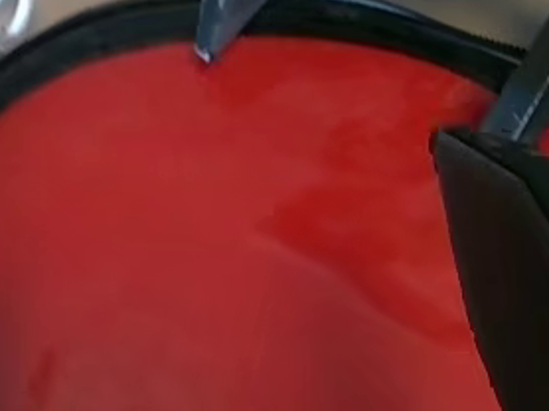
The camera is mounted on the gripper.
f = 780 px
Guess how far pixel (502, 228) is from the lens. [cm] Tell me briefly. The z-distance from the camera to pixel (502, 228) is 10.6 cm.
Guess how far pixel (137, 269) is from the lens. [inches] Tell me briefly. The camera sees pixel (137, 269) at a depth of 7.8 in.
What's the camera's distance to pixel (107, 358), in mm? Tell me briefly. The depth of pixel (107, 358) is 186 mm.
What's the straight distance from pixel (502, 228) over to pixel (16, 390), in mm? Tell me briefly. The actual distance between pixel (502, 228) and pixel (16, 390) is close to 124 mm.
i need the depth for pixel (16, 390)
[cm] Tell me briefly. The camera is separated from pixel (16, 390) by 18.1 cm.
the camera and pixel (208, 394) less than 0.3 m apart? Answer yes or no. Yes.
